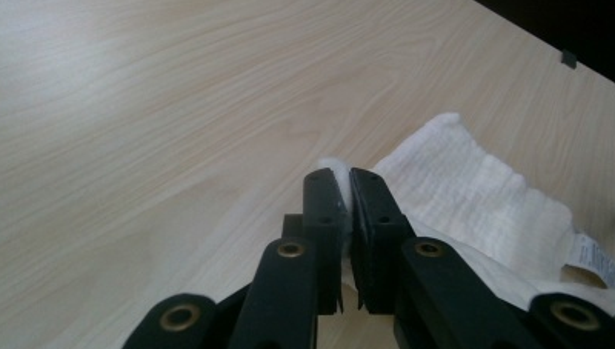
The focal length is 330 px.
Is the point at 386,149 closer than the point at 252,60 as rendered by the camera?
Yes

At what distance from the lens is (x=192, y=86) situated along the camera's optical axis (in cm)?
24.2

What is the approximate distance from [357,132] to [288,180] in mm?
77

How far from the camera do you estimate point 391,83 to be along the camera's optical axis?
312 mm

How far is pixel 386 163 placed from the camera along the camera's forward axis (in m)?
0.242

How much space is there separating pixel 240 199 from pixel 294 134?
6.8cm

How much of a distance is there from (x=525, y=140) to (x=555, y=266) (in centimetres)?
14.1

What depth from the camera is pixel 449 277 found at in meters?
0.061

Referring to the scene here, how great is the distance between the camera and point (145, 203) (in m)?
0.181

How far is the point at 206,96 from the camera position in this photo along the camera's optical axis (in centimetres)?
24.0

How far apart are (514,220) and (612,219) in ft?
0.396

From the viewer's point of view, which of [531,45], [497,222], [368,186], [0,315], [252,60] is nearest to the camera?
[368,186]

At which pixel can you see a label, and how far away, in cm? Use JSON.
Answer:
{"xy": [594, 263], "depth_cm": 22.6}

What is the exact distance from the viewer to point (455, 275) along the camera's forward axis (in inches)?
2.42

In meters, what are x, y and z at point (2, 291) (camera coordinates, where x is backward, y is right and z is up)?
(-0.142, -0.130, -0.050)

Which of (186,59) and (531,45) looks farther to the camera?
(531,45)

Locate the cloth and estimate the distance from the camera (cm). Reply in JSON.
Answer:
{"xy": [477, 199], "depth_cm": 24.1}

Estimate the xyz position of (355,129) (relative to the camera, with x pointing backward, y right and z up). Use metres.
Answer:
(-0.260, 0.038, 0.035)

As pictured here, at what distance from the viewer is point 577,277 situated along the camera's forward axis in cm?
22.4
